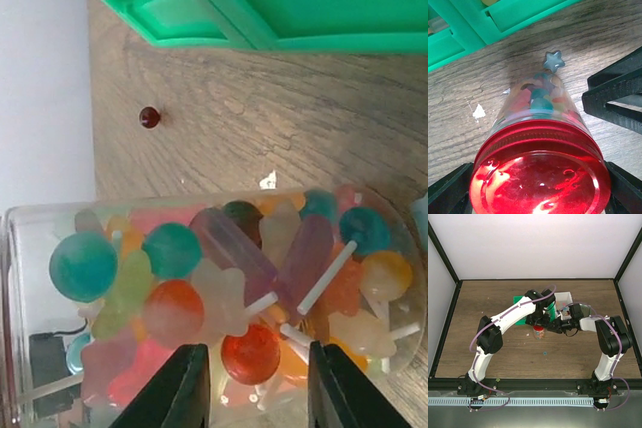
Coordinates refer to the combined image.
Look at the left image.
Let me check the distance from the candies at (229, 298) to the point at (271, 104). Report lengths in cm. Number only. 11.4
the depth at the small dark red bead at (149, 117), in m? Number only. 0.353
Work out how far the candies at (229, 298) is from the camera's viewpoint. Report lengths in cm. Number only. 11.1
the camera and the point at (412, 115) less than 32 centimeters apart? yes
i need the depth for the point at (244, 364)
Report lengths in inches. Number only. 4.3
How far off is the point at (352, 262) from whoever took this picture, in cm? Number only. 12.1
